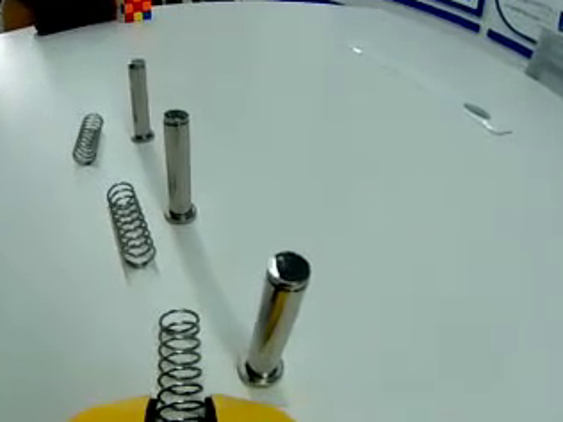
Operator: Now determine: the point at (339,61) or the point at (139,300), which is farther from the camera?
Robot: The point at (339,61).
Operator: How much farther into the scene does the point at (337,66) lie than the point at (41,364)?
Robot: 335mm.
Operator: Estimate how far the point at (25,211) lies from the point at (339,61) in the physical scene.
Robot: 416mm.
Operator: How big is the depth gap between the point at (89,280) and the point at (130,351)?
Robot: 22mm.
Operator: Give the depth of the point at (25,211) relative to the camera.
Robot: 177mm.
